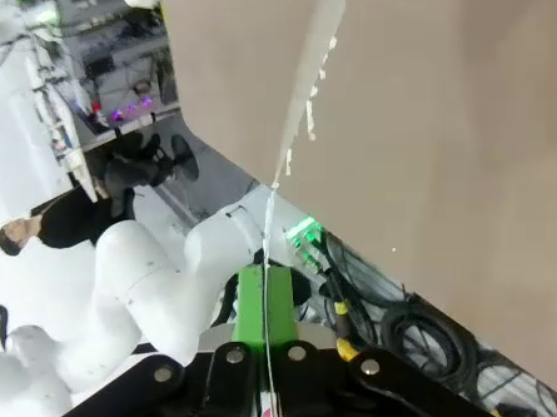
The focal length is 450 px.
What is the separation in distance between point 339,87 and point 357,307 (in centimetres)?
52.5

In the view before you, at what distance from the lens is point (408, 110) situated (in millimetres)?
406

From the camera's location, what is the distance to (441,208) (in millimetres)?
431

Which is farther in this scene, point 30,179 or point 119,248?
point 30,179

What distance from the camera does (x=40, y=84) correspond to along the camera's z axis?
86.61 inches

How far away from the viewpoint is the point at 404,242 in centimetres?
49.7

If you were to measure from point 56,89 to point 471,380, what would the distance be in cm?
233.7

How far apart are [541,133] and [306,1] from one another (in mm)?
271

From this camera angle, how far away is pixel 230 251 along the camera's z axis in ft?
2.530

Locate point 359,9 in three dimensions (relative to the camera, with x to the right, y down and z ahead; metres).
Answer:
(0.074, -0.185, 0.391)

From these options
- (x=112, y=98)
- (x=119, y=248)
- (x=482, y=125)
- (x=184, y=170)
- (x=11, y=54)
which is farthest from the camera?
(x=184, y=170)

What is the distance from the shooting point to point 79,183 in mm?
2442

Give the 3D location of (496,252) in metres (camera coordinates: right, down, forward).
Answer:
(0.206, 0.043, 0.397)

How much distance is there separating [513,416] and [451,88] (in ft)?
1.999

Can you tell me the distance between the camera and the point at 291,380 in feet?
0.327

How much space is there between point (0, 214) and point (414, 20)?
255.5cm

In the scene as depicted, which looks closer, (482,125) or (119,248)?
(482,125)

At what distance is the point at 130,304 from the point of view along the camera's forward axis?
70.1cm

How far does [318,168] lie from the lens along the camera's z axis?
56.1 centimetres

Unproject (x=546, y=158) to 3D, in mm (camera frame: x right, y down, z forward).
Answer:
(210, -38, 314)

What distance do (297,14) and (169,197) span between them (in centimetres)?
342.3

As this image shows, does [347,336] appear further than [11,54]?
No

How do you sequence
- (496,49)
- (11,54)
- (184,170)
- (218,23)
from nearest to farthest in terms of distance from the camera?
(496,49)
(218,23)
(11,54)
(184,170)
